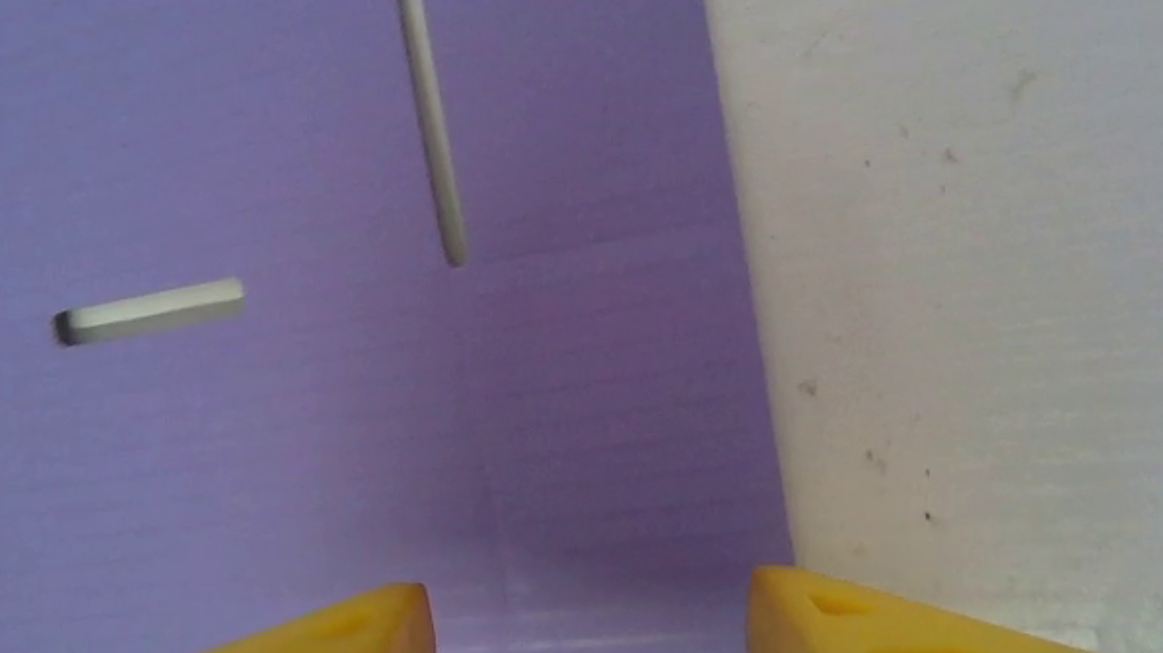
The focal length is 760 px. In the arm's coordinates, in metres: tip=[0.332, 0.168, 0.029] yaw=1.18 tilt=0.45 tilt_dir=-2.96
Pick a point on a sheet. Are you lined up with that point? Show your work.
Sheet: pixel (584, 438)
Spot straight below the gripper: (598, 568)
Error right in the picture ≈ -0.001 m
Error up in the picture ≈ 0.019 m
Picture right, in the arm's axes = (cos(yaw), sin(yaw)) = (cos(1.18), sin(1.18)) = (0.381, 0.925)
Picture up, in the arm's axes = (-sin(yaw), cos(yaw)) = (-0.925, 0.381)
Move = error right * picture right + error up * picture up = -0.001 * (0.381, 0.925) + 0.019 * (-0.925, 0.381) = (-0.018, 0.006) m
New position = tip + move = (0.332, 0.168) + (-0.018, 0.006) = (0.314, 0.174) m
Distance to move = sqrt((-0.018)^2 + 0.006^2) = 0.019 m
Lined up (within 0.02 m)? 0.019 < 0.02, so yes
